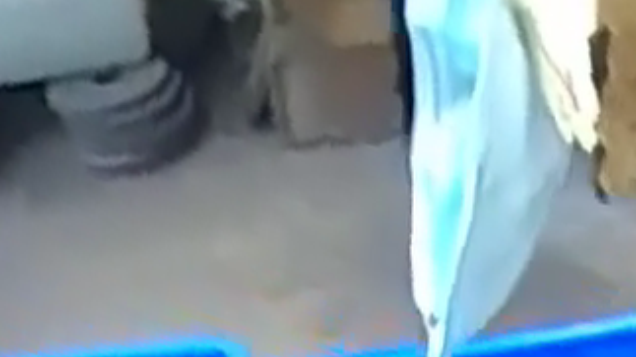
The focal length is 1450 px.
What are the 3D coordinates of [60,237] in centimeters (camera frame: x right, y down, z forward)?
(-40.1, 9.2, 232.0)

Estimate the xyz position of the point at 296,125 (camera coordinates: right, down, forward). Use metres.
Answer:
(-0.034, -0.086, 2.359)

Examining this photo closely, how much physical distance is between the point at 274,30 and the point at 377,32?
207 mm

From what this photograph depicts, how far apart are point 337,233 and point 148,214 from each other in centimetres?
30.8

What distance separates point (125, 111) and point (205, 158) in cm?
15.1

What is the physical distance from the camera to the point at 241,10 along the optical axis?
2.549m

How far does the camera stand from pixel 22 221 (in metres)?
2.333

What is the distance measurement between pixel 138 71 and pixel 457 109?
1.772 meters

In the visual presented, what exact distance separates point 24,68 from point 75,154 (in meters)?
0.166

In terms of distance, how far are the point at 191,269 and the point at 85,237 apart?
194 millimetres

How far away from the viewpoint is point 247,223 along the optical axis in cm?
224.0

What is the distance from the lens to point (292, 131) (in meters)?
2.361

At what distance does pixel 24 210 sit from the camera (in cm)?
233.8

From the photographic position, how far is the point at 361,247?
84.54 inches

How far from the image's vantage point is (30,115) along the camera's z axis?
236.5 cm

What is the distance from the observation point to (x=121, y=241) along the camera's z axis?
228.0 cm

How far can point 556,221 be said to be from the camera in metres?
2.072

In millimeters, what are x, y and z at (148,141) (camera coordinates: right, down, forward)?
(-269, -60, 2354)
